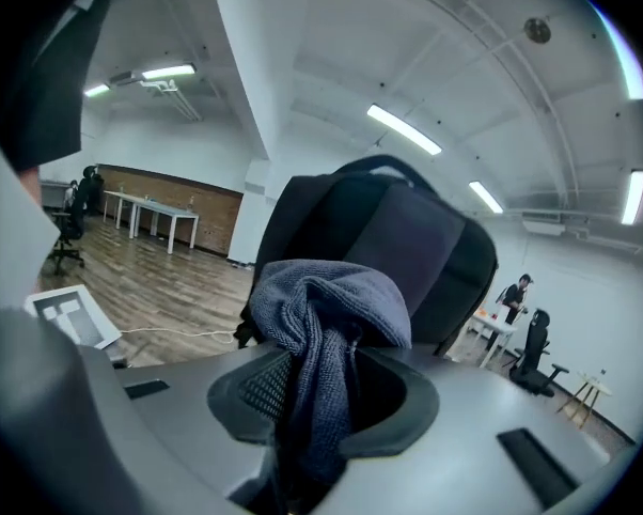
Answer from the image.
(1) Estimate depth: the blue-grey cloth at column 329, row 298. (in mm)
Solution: 98
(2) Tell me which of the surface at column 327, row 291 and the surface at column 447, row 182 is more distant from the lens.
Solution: surface at column 447, row 182
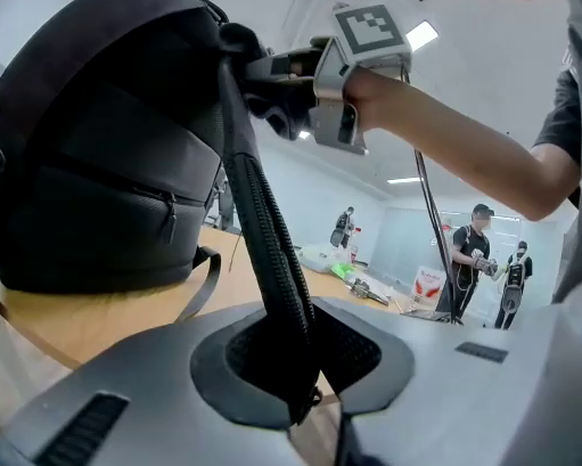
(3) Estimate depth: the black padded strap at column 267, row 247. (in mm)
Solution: 81
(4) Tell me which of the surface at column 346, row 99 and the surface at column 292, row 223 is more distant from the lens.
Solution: surface at column 292, row 223
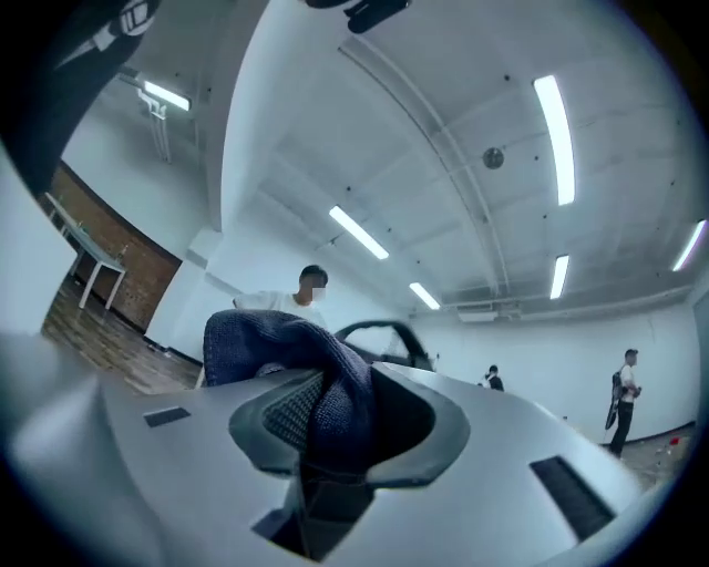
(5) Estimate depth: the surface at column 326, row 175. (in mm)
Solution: 2412
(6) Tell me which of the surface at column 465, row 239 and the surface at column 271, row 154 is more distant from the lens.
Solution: surface at column 465, row 239
